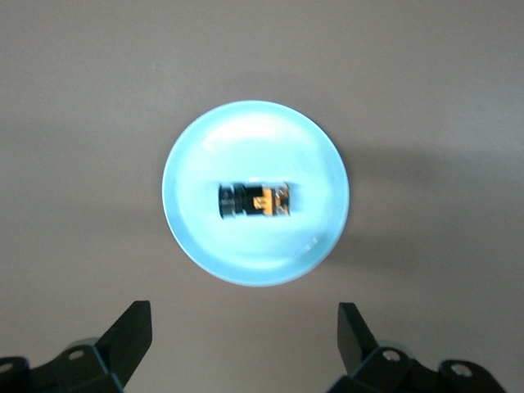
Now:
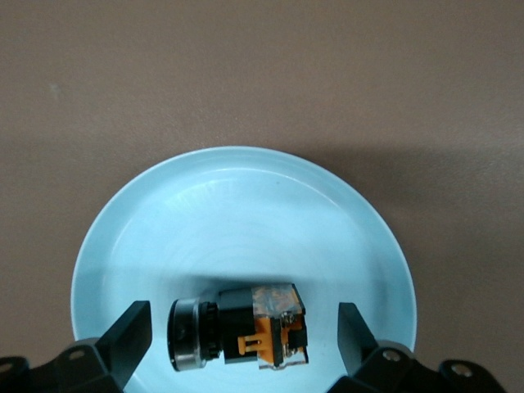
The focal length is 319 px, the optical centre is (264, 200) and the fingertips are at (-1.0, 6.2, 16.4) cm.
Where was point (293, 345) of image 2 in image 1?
[282, 205]
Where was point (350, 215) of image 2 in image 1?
[318, 145]
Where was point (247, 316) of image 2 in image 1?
[259, 190]
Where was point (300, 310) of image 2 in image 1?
[286, 188]
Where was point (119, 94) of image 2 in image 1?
[190, 70]
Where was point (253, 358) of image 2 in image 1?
[261, 212]
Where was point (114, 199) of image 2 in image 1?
[188, 129]
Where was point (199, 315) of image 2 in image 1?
[234, 190]
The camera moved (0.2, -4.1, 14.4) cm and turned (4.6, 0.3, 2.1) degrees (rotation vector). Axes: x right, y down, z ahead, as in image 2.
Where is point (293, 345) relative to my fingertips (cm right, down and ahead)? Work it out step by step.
Same point in image 1: (282, 205)
Lens distortion: small
Corrected for the turn = (282, 205) rotated by (-4.6, -0.3, -2.1) degrees = (281, 230)
Shift in y = 230 - 345 = -115 px
Pixels from centre = 230 - 200 = 30 px
Depth = (focal length * move down - pixels from centre * move ahead) / shift = (319 * (-4.1) - 30 * 14.4) / (-115) = (-1307.9 - 432) / (-115) = -1739.9 / (-115) = 15.1 cm
Right of the camera = (x - centre x) * depth / focal length = (293 - 264) * 15.1 / 319 = 1.4 cm
Down from the camera = (y - centre y) * depth / focal length = (345 - 200) * 15.1 / 319 = 6.9 cm
From the fingertips = (right, down, depth) - fingertips = (1.4, 6.9, 15.1) - (-1.0, 6.2, 16.4) = (2.4, 0.7, -1.3) cm
Between the fingers? maybe
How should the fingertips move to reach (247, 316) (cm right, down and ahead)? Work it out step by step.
Same point in image 1: (259, 190)
Lens distortion: small
Corrected for the turn = (259, 190) rotated by (-4.6, -0.3, -2.1) degrees = (257, 216)
Shift in y = 216 - 316 = -100 px
Pixels from centre = 216 - 200 = 16 px
Depth = (focal length * move down - pixels from centre * move ahead) / shift = (319 * (-4.1) - 16 * 14.4) / (-100) = (-1307.9 - 230.4) / (-100) = -1538.3 / (-100) = 15.4 cm
Right of the camera = (x - centre x) * depth / focal length = (247 - 264) * 15.4 / 319 = -0.8 cm
Down from the camera = (y - centre y) * depth / focal length = (316 - 200) * 15.4 / 319 = 5.6 cm
From the fingertips = (right, down, depth) - fingertips = (-0.8, 5.6, 15.4) - (-1.0, 6.2, 16.4) = (0.2, -0.6, -1.0) cm
Between the fingers? yes
